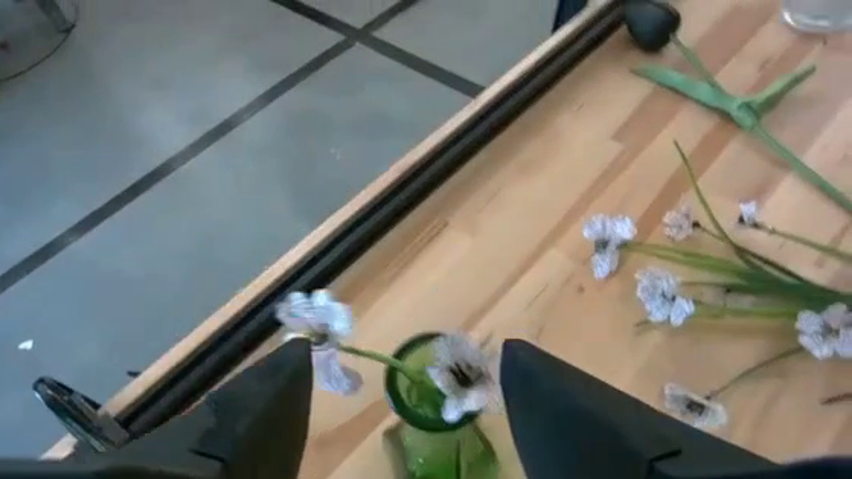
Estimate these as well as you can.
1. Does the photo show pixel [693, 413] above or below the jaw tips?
below
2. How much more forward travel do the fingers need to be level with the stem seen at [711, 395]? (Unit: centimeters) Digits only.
14.1
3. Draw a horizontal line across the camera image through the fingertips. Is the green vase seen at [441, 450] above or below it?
below
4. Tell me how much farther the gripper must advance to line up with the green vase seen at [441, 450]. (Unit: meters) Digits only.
0.074
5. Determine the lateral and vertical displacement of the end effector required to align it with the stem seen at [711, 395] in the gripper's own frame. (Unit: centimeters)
right 18.3, then down 10.1
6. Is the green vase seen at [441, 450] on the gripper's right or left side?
right
